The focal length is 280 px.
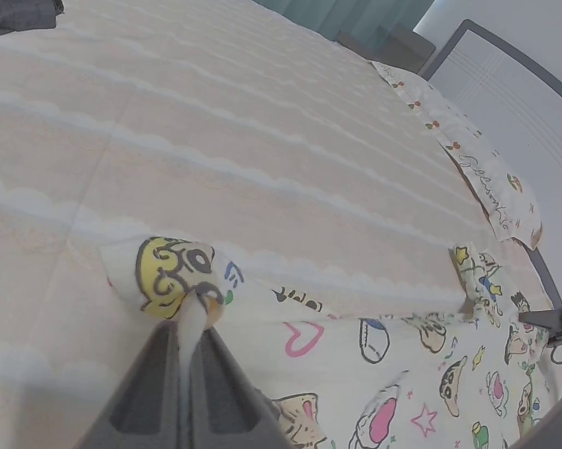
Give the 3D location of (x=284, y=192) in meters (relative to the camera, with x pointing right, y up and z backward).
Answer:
(0.003, 0.025, -0.233)

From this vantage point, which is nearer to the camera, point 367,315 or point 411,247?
point 367,315

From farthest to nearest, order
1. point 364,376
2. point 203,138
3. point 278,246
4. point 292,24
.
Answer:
point 292,24, point 203,138, point 278,246, point 364,376

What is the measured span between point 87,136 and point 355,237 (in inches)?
8.89

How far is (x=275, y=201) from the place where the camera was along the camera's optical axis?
0.22 m

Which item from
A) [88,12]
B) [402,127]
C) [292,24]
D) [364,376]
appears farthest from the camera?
[292,24]

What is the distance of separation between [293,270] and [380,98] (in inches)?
28.01

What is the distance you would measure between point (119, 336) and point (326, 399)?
9.8 cm

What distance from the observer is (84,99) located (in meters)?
0.16

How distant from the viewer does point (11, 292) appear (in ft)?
0.28

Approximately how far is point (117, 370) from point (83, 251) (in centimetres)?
5.8

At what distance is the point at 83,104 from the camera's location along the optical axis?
15.9 centimetres

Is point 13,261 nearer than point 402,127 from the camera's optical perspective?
Yes

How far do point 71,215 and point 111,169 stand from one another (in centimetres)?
4.3

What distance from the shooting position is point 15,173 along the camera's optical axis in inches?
4.18

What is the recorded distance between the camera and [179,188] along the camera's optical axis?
0.17m

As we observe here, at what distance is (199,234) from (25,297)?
0.324 feet

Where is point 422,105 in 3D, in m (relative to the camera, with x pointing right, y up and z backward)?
(0.466, 0.349, -0.850)

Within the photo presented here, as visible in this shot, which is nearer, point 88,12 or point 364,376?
point 364,376

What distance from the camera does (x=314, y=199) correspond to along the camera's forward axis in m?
0.25

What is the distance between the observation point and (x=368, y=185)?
0.34 metres

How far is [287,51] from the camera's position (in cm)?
55.3

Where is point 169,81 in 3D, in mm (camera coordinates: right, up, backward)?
(-102, 139, -237)
